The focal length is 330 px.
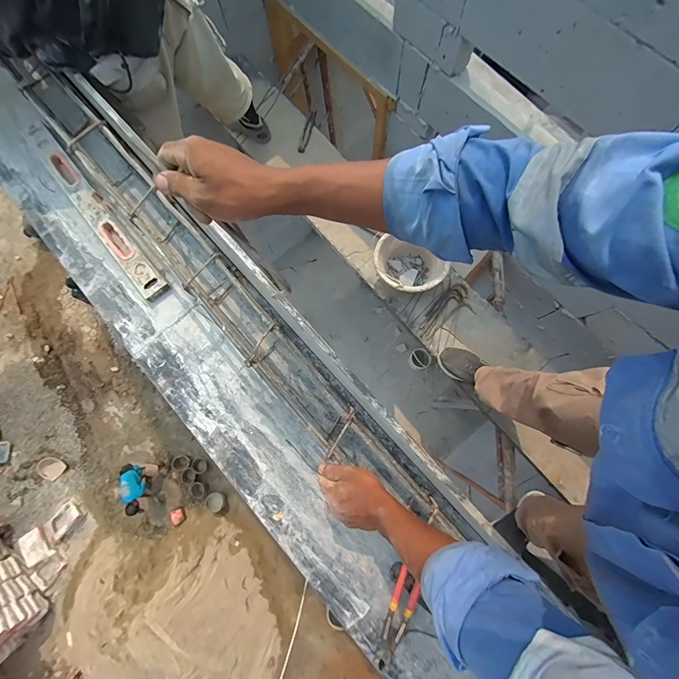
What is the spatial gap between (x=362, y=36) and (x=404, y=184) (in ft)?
4.17

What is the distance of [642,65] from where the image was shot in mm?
681

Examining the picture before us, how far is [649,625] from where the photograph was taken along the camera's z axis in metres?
0.23

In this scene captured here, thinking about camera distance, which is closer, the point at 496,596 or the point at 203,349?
the point at 496,596

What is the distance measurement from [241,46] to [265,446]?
175.3 cm

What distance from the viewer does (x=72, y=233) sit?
79.6 cm

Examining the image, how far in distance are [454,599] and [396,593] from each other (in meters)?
0.35

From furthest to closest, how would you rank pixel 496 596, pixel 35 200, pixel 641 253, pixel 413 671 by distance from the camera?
pixel 35 200 → pixel 413 671 → pixel 496 596 → pixel 641 253

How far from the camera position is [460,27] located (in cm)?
90.7

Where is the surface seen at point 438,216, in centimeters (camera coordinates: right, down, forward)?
(9.0, -11.1, 29.9)

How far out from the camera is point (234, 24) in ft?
4.59

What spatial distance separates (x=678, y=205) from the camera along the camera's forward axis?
0.19 m

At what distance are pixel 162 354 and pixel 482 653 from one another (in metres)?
0.73

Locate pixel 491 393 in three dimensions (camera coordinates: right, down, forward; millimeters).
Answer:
(477, 170, 1033)

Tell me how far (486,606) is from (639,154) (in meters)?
0.40

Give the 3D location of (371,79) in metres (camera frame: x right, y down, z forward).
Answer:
(0.122, -0.999, 1.267)

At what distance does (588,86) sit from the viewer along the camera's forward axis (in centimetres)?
80.2

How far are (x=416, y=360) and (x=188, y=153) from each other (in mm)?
2671

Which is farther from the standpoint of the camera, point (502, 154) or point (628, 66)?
point (628, 66)

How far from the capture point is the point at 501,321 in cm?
125.7

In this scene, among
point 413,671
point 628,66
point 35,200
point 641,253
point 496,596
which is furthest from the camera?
point 35,200

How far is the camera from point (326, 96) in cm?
193.1
